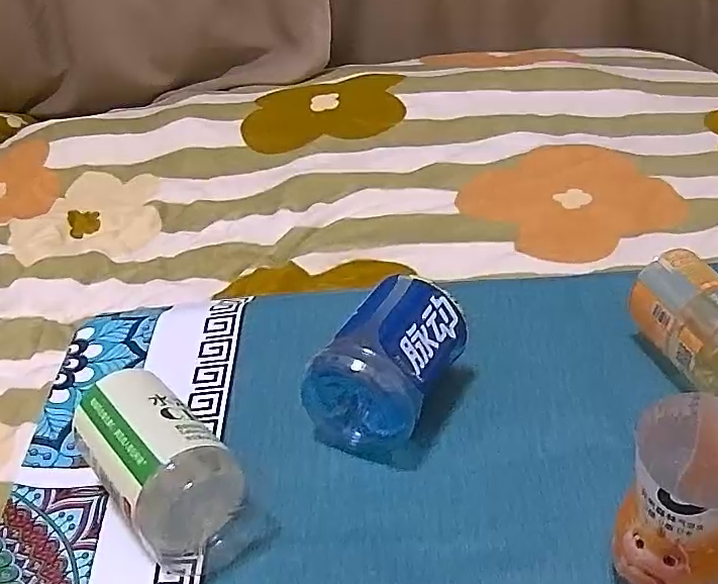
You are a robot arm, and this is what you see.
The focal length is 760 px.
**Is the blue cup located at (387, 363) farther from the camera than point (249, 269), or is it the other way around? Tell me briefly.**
The more distant is point (249, 269).

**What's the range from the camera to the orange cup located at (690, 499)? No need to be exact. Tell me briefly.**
Close to 25 cm.

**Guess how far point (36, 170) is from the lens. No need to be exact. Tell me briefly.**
Approximately 120 cm.

